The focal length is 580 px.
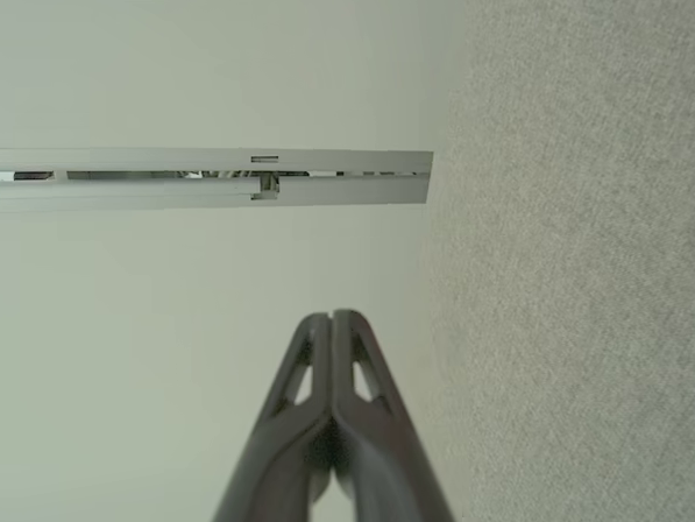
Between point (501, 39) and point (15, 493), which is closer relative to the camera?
point (501, 39)

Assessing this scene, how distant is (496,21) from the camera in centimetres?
32.3

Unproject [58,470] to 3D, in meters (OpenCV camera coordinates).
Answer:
(-0.511, 0.370, 0.971)

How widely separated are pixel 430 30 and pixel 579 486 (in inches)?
23.01

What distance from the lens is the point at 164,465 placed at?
1.000m

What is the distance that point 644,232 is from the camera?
0.198 m

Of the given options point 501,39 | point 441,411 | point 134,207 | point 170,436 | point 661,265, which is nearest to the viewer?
point 661,265

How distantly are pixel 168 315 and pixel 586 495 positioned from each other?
71.4cm

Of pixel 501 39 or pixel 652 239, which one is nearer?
pixel 652 239

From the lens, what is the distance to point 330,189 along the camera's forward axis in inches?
30.58

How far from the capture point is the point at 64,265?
781 mm

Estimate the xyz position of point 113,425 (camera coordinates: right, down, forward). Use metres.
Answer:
(-0.395, 0.278, 0.936)

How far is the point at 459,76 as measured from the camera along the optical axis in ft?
1.252

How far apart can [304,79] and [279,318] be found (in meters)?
0.354

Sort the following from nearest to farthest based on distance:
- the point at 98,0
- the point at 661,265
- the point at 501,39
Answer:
1. the point at 661,265
2. the point at 501,39
3. the point at 98,0

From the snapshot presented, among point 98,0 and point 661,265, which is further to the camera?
point 98,0

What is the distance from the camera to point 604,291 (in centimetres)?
21.7

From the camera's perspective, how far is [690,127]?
0.179 m

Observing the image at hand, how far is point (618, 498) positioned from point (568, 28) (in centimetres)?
18.6

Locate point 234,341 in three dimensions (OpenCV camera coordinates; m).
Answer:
(-0.176, 0.126, 0.882)

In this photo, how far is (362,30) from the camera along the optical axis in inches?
26.80

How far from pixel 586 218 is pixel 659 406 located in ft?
0.247

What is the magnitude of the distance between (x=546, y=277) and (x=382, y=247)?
577 millimetres
